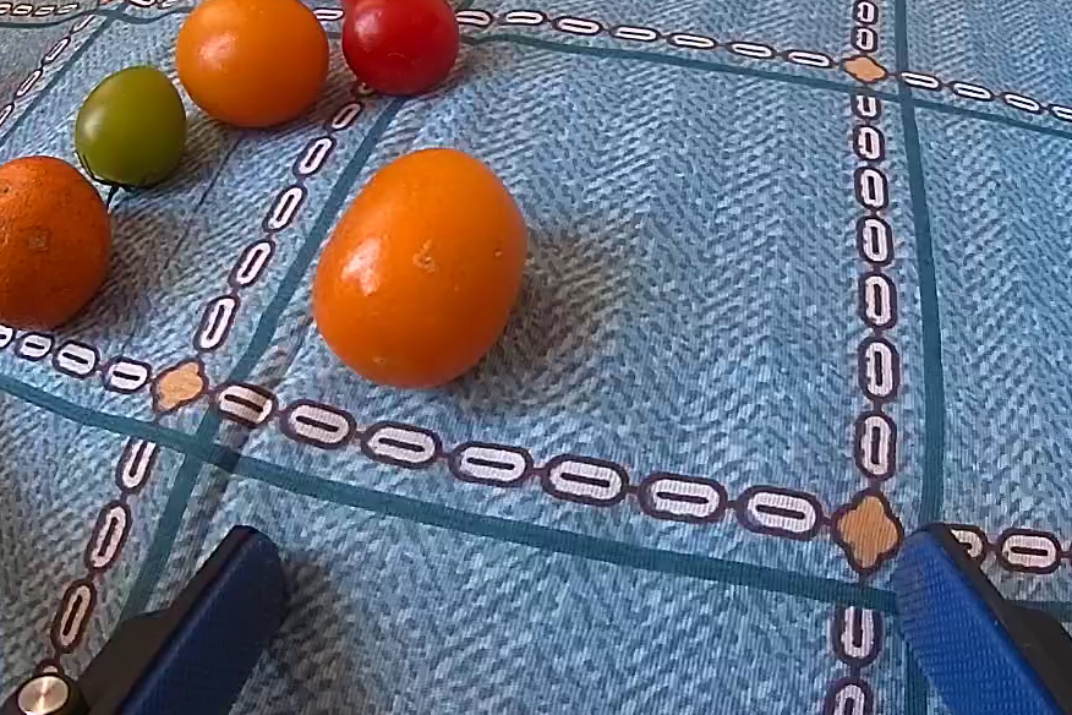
In reality, the smooth orange fruit at (417, 277) is 3.1 centimetres wide.
